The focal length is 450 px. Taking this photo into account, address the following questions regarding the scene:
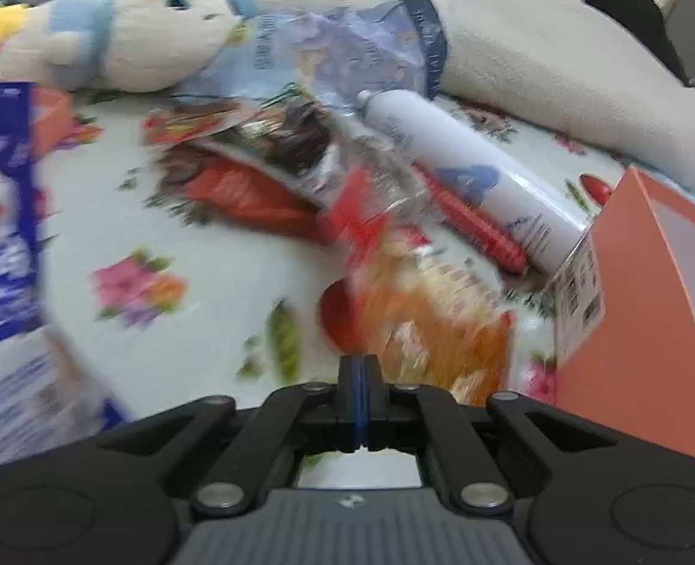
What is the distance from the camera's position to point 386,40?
372mm

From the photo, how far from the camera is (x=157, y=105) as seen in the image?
1.177ft

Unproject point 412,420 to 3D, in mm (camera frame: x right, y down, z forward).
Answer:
(13, 29, 91)

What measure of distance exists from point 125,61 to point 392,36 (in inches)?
9.61

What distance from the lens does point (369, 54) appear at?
1.229ft

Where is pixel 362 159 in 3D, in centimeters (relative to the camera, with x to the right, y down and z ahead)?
(1.0, -8.4, 30.0)

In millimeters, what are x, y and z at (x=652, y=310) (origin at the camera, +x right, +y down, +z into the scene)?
(147, 15, 181)

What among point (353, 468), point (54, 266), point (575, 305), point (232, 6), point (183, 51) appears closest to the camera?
point (353, 468)

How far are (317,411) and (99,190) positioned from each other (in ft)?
0.870

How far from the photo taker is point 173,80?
13.44 inches

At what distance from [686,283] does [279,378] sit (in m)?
0.314

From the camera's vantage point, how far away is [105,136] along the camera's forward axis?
31.8 centimetres

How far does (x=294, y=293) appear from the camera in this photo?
0.865ft

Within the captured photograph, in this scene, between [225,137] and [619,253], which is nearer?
[619,253]

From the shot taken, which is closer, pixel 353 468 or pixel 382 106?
pixel 353 468

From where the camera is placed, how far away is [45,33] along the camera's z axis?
0.268 metres

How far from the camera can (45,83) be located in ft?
0.954

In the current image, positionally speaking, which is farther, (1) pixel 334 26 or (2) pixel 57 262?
(1) pixel 334 26

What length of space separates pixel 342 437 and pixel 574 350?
8.61 inches

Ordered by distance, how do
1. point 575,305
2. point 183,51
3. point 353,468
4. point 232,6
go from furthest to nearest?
1. point 232,6
2. point 183,51
3. point 575,305
4. point 353,468

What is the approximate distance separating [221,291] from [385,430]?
0.179 m

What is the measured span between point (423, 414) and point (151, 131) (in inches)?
12.40

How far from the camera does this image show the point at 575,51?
1.864 feet
